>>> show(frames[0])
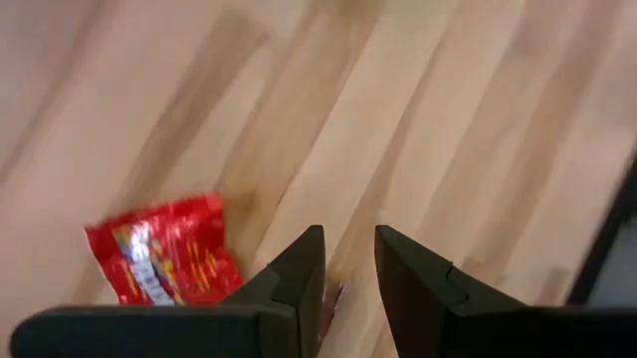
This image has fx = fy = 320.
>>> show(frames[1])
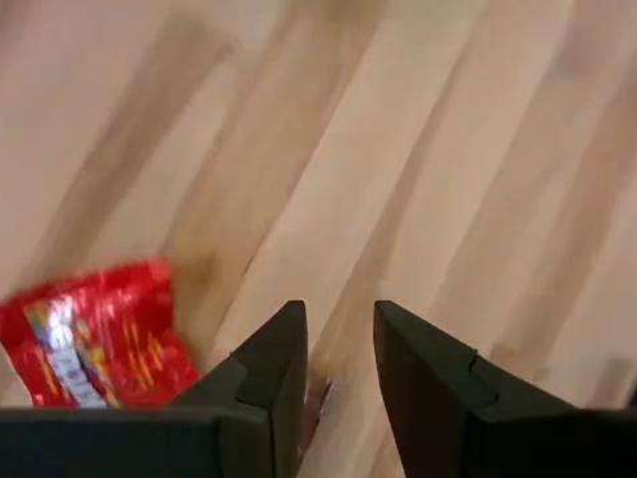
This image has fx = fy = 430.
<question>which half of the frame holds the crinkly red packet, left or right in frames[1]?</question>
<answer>Left.</answer>
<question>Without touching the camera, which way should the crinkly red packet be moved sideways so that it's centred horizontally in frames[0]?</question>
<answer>Right.</answer>
